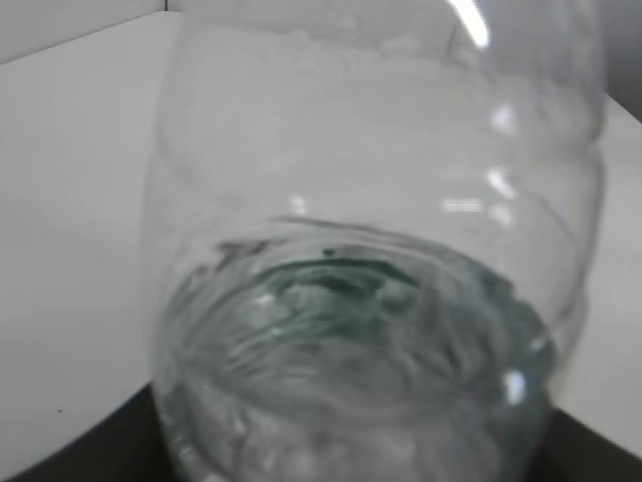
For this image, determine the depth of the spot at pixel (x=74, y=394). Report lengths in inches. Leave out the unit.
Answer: 6.7
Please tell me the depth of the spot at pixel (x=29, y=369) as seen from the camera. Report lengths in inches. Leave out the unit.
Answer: 6.9
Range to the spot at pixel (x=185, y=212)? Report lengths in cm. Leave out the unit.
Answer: 27.5
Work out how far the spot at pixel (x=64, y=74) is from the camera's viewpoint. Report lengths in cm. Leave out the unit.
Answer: 42.4
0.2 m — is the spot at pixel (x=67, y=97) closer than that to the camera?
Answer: no
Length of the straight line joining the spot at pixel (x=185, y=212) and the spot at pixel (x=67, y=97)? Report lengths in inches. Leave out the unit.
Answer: 7.3
